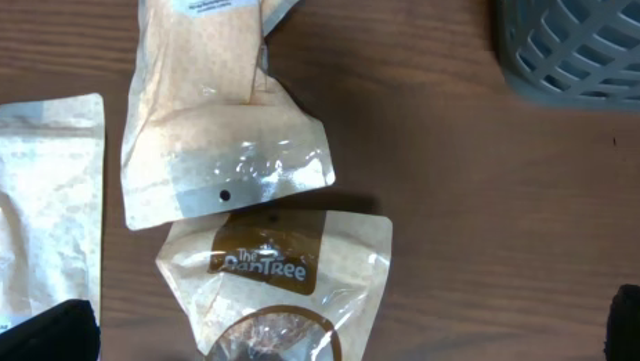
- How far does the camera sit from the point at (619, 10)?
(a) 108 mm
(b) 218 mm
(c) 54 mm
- b
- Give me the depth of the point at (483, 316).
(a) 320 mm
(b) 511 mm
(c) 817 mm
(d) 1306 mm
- a
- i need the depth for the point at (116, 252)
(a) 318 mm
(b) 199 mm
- a
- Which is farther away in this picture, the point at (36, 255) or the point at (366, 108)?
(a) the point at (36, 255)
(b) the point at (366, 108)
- b
